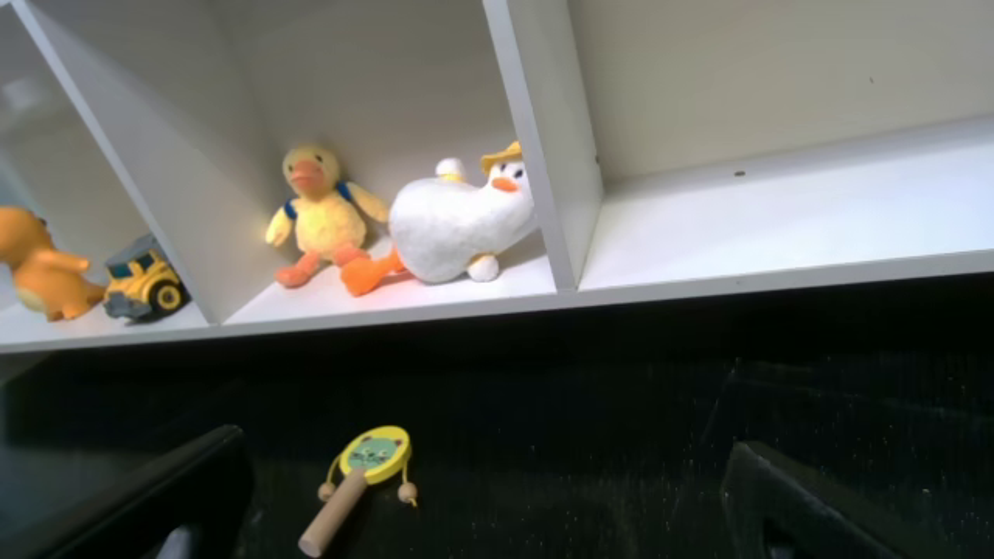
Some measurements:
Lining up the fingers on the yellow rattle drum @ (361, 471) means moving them 91 millimetres to the left and 192 millimetres down.
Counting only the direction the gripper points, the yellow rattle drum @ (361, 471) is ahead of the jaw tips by 160 millimetres.
